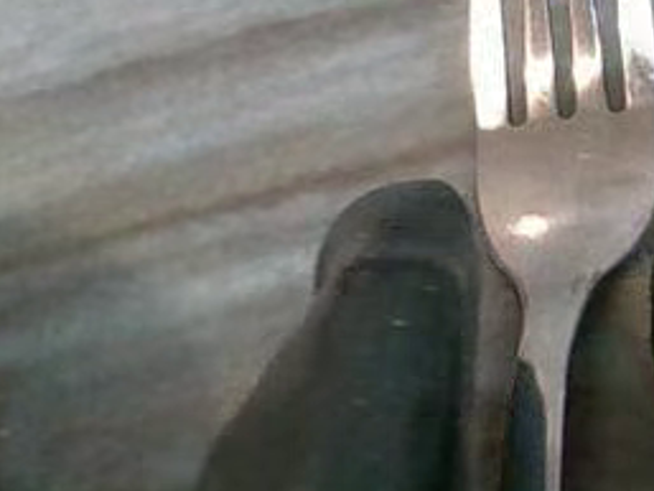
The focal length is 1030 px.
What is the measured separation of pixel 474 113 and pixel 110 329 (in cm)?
5.2

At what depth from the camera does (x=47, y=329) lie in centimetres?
13.6

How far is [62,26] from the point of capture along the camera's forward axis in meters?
0.190

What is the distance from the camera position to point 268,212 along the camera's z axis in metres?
0.134

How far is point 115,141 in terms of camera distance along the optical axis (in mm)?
158

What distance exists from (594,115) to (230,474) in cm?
7.1

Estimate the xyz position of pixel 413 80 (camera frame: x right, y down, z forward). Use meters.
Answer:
(0.012, -0.023, 0.140)

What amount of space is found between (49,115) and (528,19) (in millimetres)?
79

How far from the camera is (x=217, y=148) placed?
0.147m

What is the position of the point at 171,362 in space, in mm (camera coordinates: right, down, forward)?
(-18, 13, 123)

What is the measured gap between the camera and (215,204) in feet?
0.457

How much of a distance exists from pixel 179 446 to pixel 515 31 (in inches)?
2.63

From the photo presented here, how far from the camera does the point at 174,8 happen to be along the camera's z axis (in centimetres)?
17.9

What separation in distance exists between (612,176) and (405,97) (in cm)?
3.3

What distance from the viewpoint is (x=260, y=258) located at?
129 millimetres

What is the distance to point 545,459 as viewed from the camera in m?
0.095

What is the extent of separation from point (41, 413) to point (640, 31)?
0.086 metres

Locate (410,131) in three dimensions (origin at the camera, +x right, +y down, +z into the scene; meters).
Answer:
(0.011, -0.015, 0.133)
